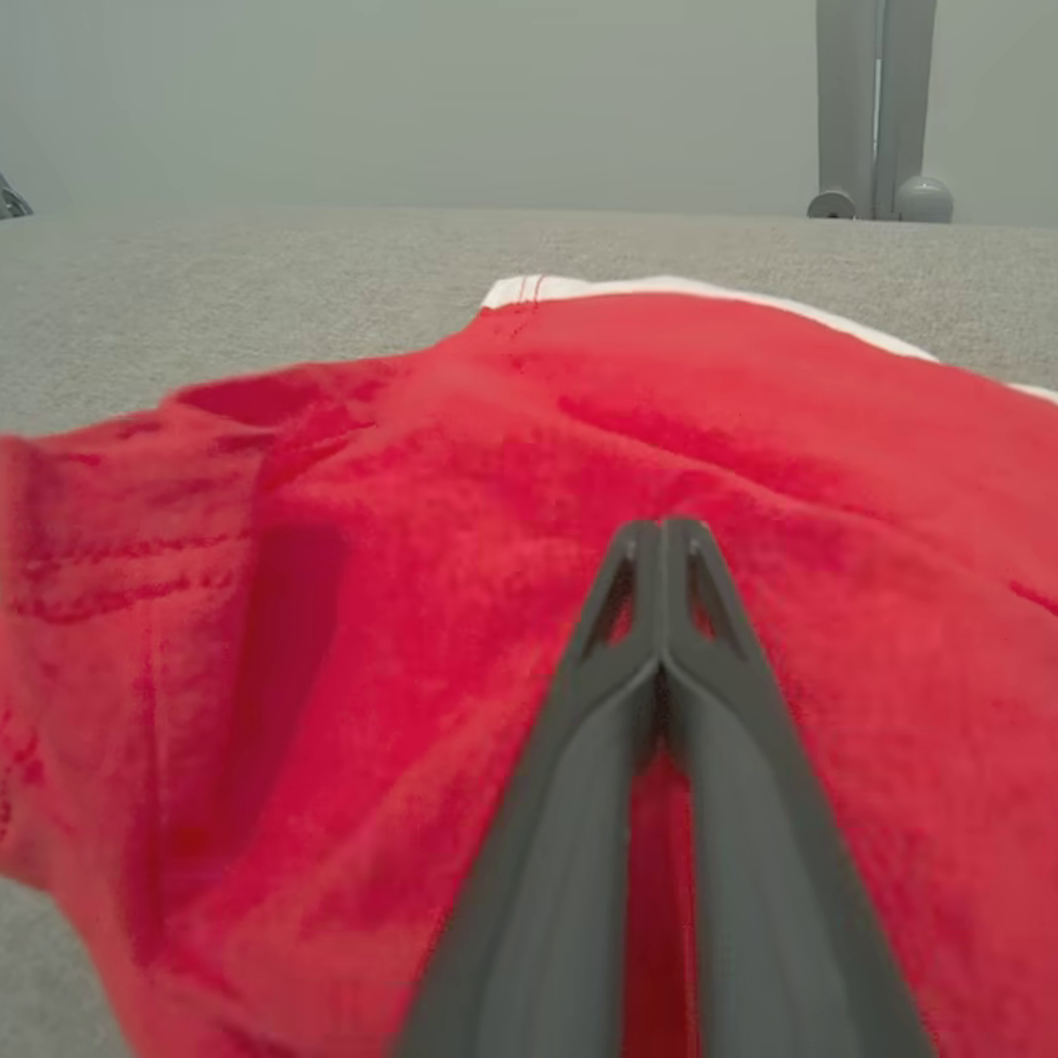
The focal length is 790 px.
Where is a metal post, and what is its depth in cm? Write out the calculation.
Position in the image: (860, 64)
Opposite edges: (817, 63), (932, 63)
Size in the image = 932 - 817 = 115 px
Actual size: about 7.1 cm
Depth = focal length * actual size / size in the image = 790 * 7.1 / 115 = 48.8 cm
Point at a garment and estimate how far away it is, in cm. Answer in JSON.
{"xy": [328, 626], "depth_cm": 11.7}
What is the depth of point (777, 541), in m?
0.112
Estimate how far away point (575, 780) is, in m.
0.068
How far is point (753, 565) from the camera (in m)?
0.112
